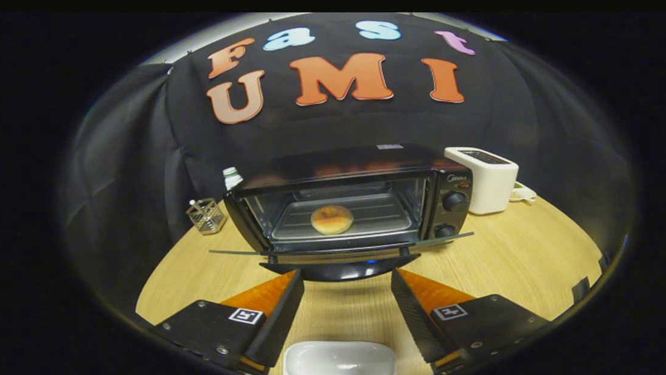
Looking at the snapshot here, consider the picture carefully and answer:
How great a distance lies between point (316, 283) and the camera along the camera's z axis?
290 millimetres

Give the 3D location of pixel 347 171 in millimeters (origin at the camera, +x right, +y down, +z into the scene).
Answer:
(21, -27, 287)

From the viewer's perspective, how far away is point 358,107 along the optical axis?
0.635m

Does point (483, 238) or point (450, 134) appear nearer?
point (483, 238)

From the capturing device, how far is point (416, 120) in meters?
0.633

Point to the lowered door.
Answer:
(340, 241)

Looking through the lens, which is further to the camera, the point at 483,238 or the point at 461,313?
the point at 483,238

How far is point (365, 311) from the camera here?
0.222 metres

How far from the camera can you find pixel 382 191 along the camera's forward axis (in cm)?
45.5

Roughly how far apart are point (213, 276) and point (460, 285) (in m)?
0.478

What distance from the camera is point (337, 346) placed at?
0.169m

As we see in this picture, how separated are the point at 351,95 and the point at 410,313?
696 millimetres

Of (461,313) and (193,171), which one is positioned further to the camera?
(193,171)

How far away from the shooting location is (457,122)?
611 millimetres

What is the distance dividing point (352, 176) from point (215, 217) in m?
0.509

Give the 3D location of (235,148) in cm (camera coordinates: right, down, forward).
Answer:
(-41.6, -19.6, 75.9)

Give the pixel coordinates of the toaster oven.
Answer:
(352,206)

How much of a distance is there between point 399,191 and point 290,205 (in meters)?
0.250

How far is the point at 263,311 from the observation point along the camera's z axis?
0.081m
